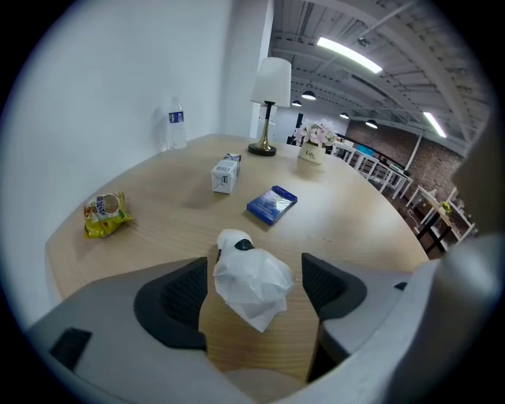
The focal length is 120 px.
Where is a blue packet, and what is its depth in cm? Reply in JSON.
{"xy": [271, 203], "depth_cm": 22.3}
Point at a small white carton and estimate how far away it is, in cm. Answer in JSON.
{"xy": [226, 173], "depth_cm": 22.3}
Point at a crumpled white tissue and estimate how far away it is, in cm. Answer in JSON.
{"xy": [250, 278], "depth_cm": 7.0}
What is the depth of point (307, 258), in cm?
7.5
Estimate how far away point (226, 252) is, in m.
0.089
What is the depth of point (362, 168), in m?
3.003
